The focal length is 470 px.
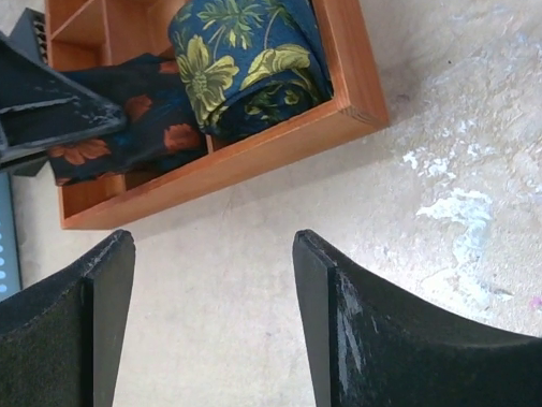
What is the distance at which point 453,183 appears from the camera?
0.235 metres

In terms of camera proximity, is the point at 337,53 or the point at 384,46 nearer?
the point at 337,53

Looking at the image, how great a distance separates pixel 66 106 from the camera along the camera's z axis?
0.262 m

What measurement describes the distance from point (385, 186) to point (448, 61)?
2.70 inches

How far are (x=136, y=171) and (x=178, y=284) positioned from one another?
92mm

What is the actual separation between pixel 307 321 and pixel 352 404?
4.2 centimetres

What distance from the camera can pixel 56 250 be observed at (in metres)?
0.450

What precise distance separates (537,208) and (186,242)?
22.0cm

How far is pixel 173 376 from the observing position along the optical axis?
341 mm

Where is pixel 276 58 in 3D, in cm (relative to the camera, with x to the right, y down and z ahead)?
(0.2, -6.4, 20.4)

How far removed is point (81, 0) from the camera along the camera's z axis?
16.30 inches

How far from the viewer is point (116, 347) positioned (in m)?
0.121

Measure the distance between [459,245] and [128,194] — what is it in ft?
0.658

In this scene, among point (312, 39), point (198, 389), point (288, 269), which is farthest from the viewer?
point (198, 389)

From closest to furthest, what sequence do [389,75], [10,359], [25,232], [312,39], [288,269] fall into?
[10,359] → [312,39] → [389,75] → [288,269] → [25,232]

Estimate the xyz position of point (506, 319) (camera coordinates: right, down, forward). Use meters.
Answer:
(0.103, 0.051, 0.219)

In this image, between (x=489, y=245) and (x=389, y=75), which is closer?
(x=489, y=245)

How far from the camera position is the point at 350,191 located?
0.266 metres

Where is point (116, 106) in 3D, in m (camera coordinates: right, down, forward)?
(-0.096, -0.060, 0.280)

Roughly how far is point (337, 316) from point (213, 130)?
0.169 m

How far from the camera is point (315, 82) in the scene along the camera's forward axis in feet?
0.742

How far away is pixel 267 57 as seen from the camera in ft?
0.672

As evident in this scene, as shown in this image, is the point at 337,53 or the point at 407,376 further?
the point at 337,53
